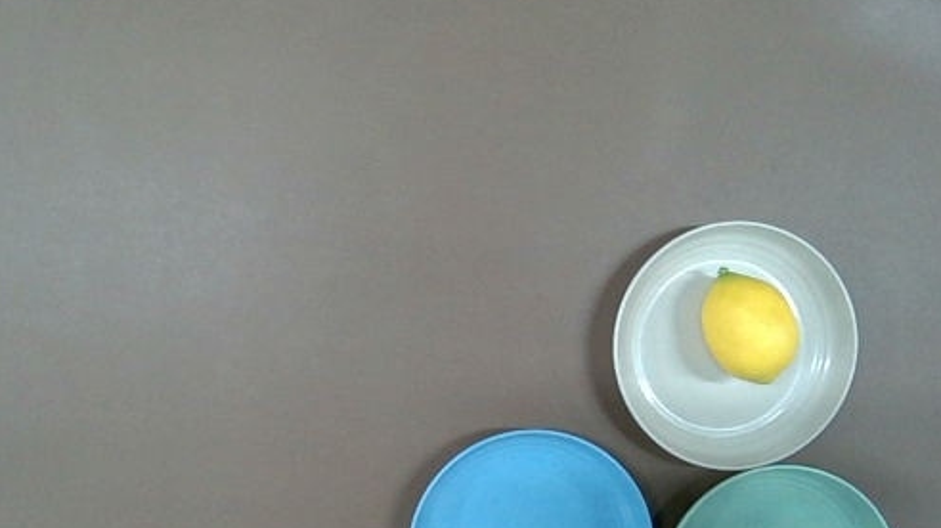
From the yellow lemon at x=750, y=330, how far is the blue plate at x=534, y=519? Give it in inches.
8.8 inches.
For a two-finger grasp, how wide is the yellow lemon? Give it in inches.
3.0 inches.
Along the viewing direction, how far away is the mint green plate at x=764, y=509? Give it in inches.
24.0 inches.
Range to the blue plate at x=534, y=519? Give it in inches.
24.0 inches.
